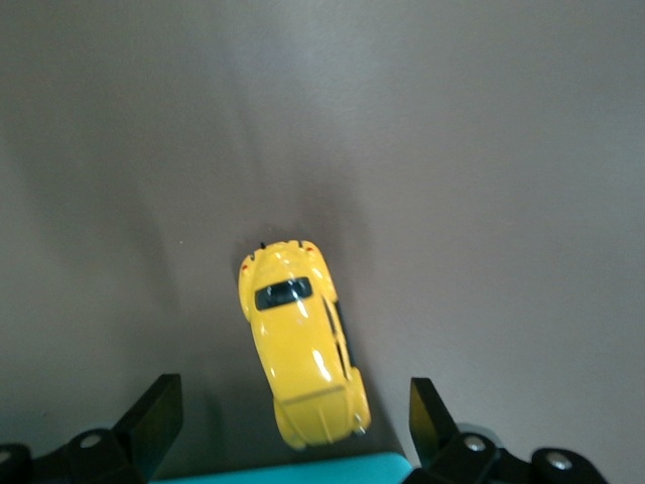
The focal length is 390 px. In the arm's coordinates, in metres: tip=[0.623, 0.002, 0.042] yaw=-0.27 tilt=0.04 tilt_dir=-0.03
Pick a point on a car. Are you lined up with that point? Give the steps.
Car: pixel (300, 345)
Where the gripper would land: (299, 375)
Gap right in the image ~ 0.002 m
Gap up in the image ~ 0.013 m
Image right, in the arm's axes = (cos(yaw), sin(yaw)) = (cos(-0.27), sin(-0.27)) = (0.964, -0.267)
Image up, in the arm's axes = (-sin(yaw), cos(yaw)) = (0.267, 0.964)
Move = gap right * image right + gap up * image up = 0.002 * (0.964, -0.267) + 0.013 * (0.267, 0.964) = (0.005, 0.012) m
Goal = tip + move = (0.623, 0.002) + (0.005, 0.012) = (0.628, 0.014) m
Length of the move = sqrt(0.005**2 + 0.012**2) = 0.013 m
Lined up (within 0.02 m)? 0.013 < 0.02, so yes
